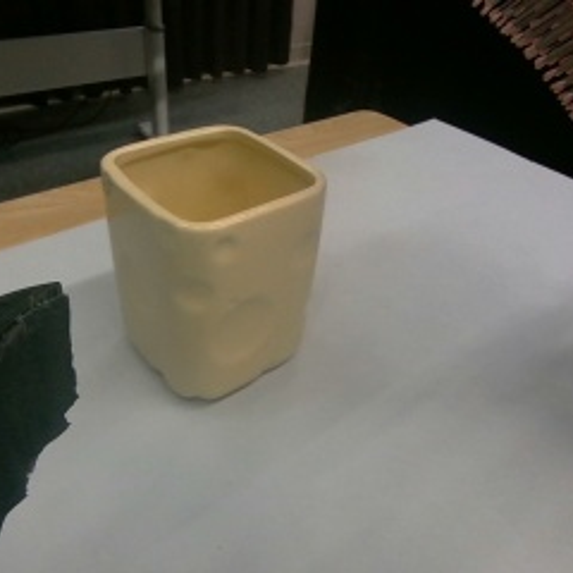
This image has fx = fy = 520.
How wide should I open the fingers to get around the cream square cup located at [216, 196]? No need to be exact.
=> About 0.10 metres, judging by the image.
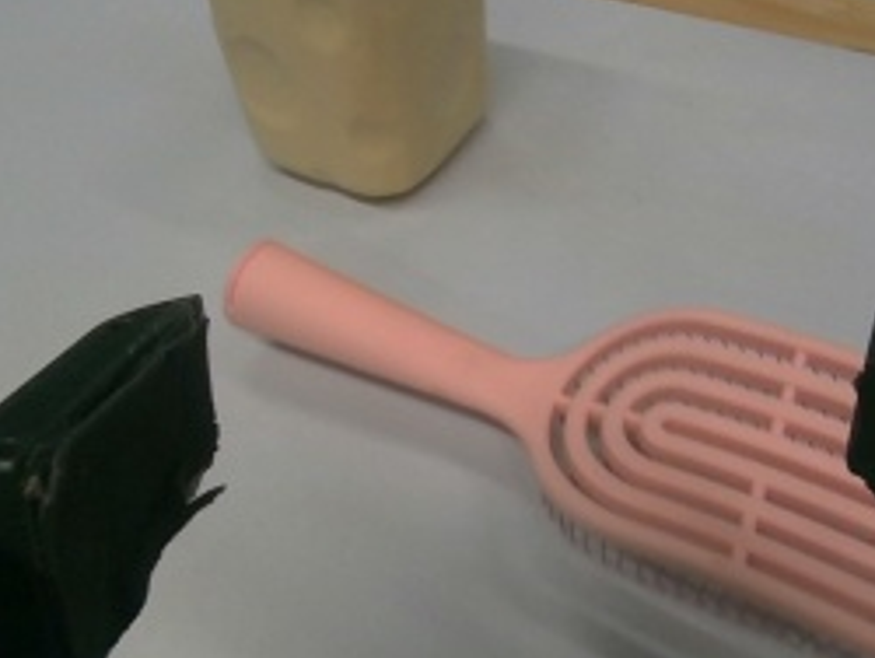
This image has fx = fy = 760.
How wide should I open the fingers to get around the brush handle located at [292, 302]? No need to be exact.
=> About 0.02 metres, judging by the image.
